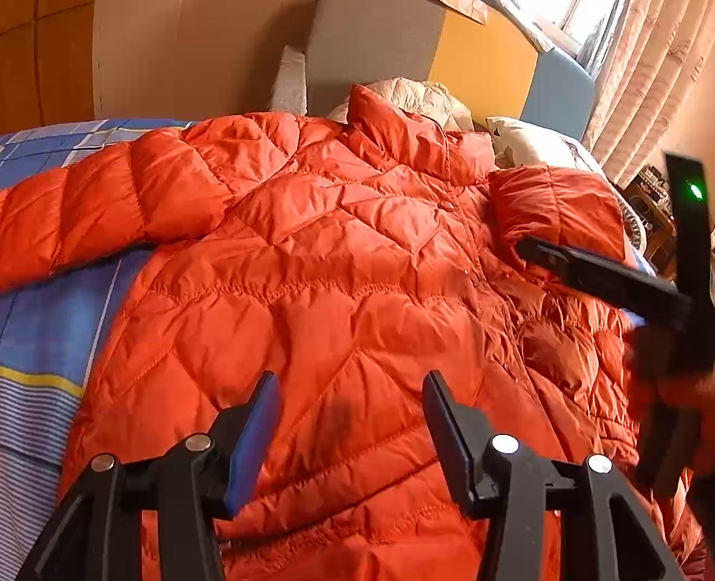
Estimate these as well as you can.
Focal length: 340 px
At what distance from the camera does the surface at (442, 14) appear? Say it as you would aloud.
seventy-six centimetres
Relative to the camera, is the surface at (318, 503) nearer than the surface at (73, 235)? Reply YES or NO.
YES
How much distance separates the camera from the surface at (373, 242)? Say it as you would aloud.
twenty-four centimetres
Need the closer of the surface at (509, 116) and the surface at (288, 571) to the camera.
the surface at (288, 571)
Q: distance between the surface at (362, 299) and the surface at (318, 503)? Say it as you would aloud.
twelve centimetres
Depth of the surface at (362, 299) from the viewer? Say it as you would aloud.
twenty centimetres
